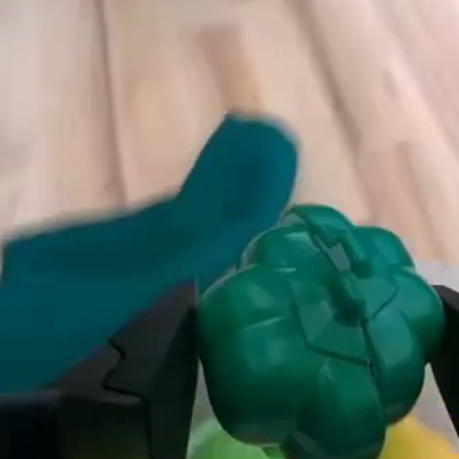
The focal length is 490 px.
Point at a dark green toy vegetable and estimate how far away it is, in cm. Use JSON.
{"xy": [320, 335], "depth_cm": 8.1}
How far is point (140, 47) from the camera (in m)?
0.338
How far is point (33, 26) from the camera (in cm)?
34.0
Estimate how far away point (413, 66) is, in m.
0.351
